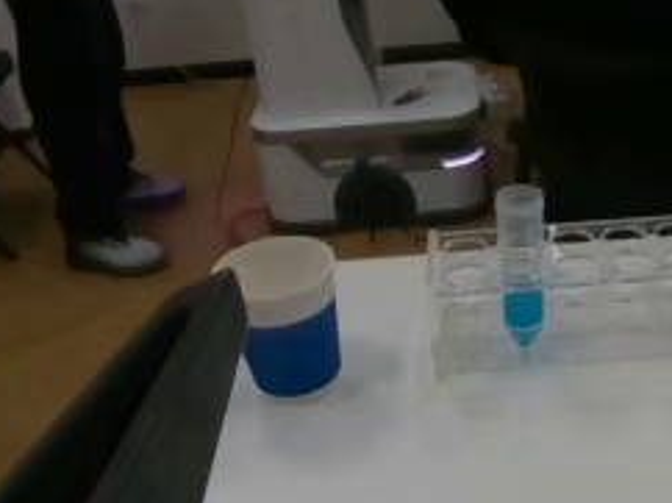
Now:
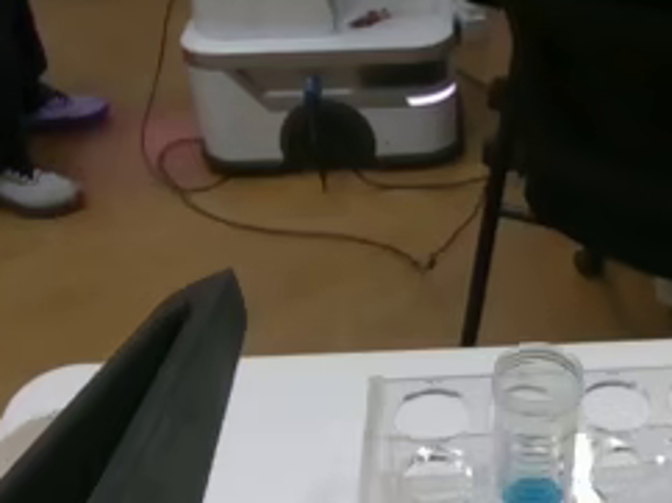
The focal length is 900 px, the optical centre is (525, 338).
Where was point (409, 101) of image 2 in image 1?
[444, 164]
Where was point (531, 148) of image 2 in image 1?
[545, 171]
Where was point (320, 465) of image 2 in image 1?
[398, 304]
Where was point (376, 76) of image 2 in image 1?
[415, 144]
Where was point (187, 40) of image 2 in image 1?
[256, 122]
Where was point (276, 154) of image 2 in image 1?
[331, 215]
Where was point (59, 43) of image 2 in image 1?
[143, 135]
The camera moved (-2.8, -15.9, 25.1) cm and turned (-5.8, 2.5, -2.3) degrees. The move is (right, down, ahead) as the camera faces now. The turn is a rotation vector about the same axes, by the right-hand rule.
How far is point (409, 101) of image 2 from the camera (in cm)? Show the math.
In image 1: (444, 164)
Lens distortion: small
With the camera's turn undone = (444, 164) rotated by (5.8, -2.5, 2.3) degrees = (411, 62)
Shift in y = 62 - 101 = -39 px
Pixels from centre = 62 - 338 = -276 px
Depth = (focal length * move down - pixels from centre * move ahead) / shift = (900 * (-15.9) - (-276) * 25.1) / (-39) = (-14310 - (-6927.6)) / (-39) = -7382.4 / (-39) = 189.3 cm
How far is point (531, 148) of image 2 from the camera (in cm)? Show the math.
In image 1: (545, 171)
Lens distortion: small
With the camera's turn undone = (545, 171) rotated by (5.8, -2.5, 2.3) degrees = (514, 75)
Shift in y = 75 - 148 = -73 px
Pixels from centre = 75 - 338 = -263 px
Depth = (focal length * move down - pixels from centre * move ahead) / shift = (900 * (-15.9) - (-263) * 25.1) / (-73) = (-14310 - (-6601.3)) / (-73) = -7708.7 / (-73) = 105.6 cm
